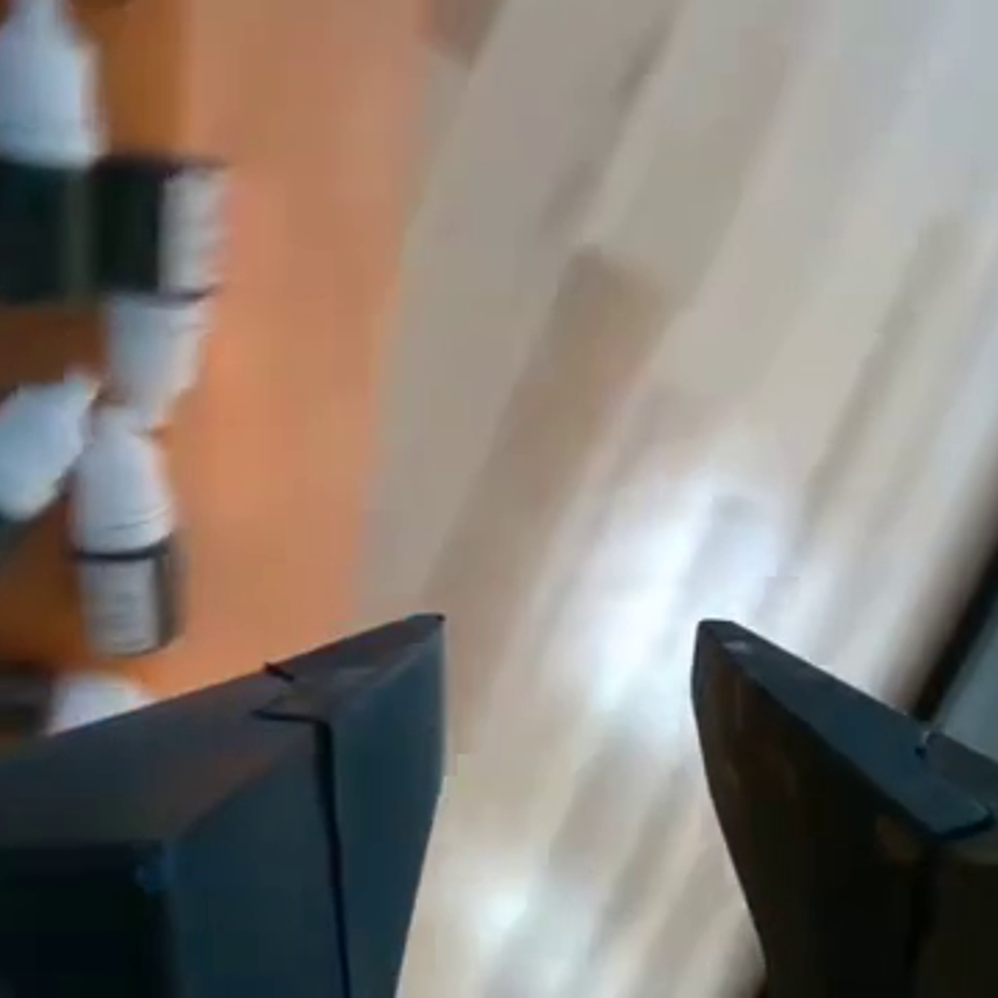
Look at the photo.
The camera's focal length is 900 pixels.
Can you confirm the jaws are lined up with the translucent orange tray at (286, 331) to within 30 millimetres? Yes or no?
No.
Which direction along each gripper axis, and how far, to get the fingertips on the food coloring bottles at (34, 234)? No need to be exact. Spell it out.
Left: eighty-four millimetres, then up: forty-five millimetres, then forward: fifty-two millimetres.
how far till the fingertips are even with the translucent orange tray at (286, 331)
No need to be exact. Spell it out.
Eighty-nine millimetres.
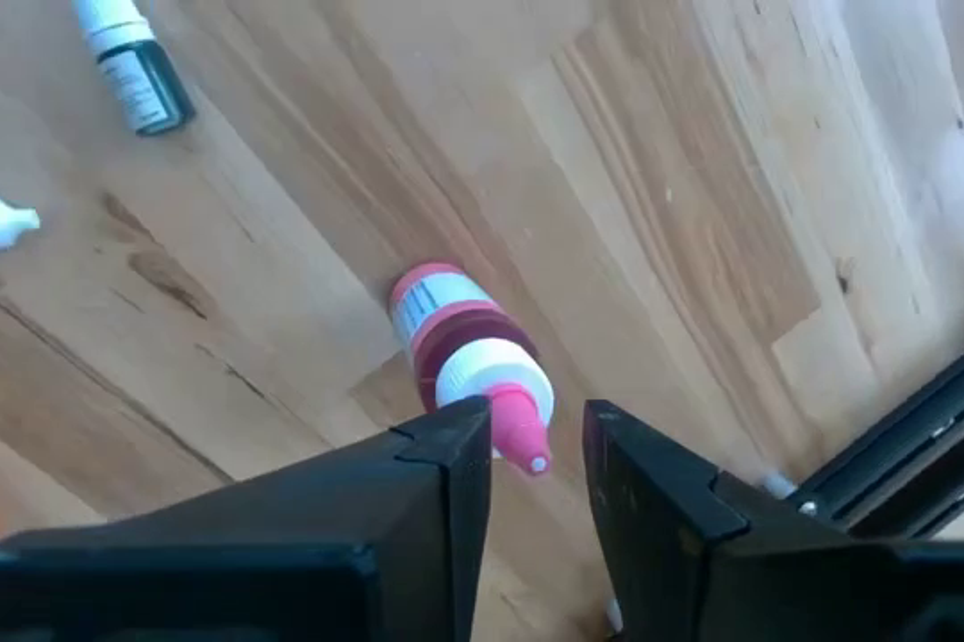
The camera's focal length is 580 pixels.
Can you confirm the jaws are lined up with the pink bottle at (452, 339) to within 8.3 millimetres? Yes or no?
No.
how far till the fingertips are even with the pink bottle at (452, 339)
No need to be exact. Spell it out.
Forty-one millimetres.
